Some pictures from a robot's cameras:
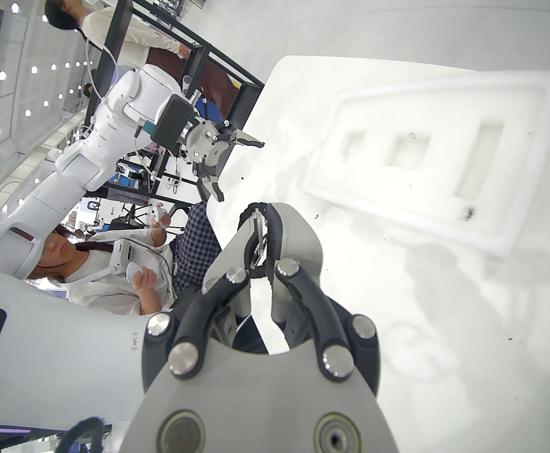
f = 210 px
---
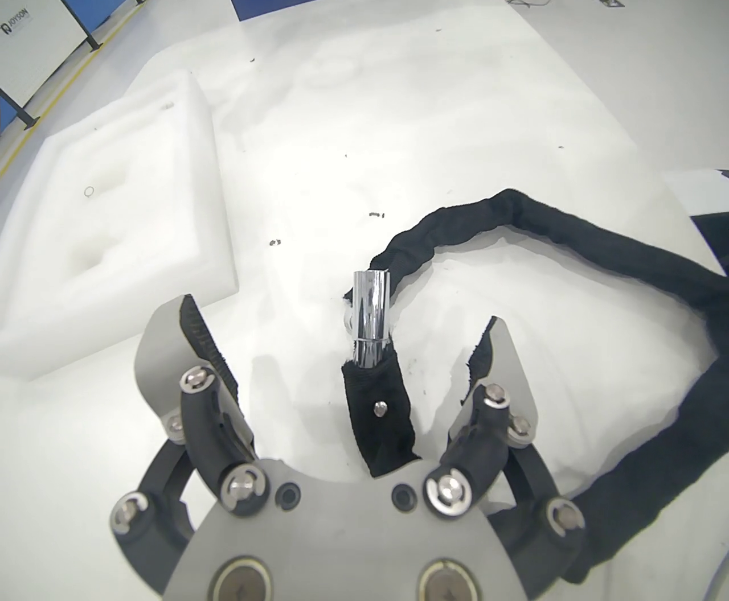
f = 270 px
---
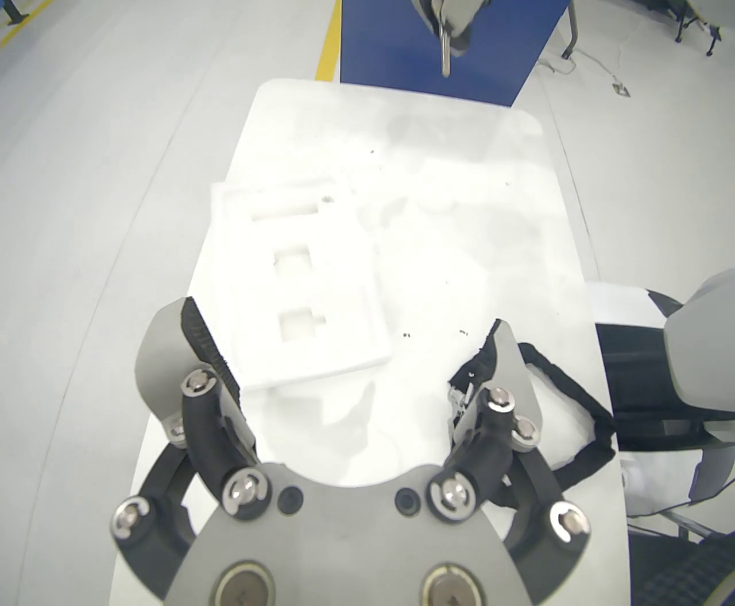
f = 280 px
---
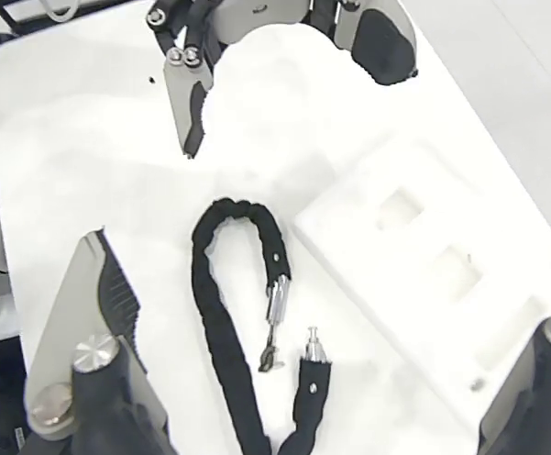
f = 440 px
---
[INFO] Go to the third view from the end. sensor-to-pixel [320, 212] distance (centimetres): 21.5
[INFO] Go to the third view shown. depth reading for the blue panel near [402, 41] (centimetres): 52.8
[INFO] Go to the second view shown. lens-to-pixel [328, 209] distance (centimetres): 21.5
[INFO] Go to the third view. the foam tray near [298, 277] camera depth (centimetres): 36.4
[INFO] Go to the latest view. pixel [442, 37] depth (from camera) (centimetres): 124.1
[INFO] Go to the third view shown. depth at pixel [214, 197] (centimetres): 38.9
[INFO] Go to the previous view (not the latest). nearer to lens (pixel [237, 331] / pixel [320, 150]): pixel [237, 331]
